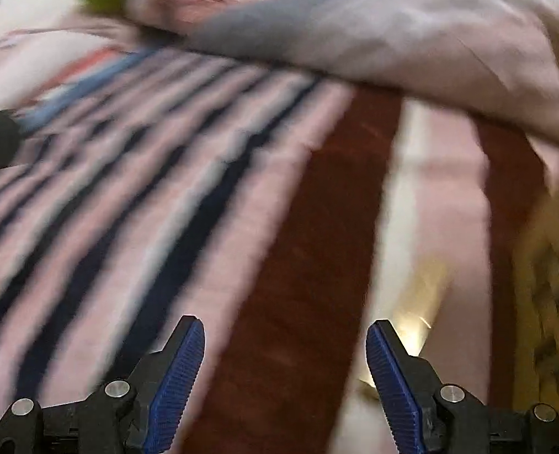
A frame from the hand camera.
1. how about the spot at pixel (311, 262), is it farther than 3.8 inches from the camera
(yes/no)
Yes.
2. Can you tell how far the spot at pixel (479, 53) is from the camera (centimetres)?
28.9 centimetres.
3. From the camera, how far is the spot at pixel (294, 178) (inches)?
10.2 inches.
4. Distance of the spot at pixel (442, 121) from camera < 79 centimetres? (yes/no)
Yes.
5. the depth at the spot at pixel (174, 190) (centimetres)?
26.5 centimetres.
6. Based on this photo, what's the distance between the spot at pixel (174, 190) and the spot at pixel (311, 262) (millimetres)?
129 millimetres.
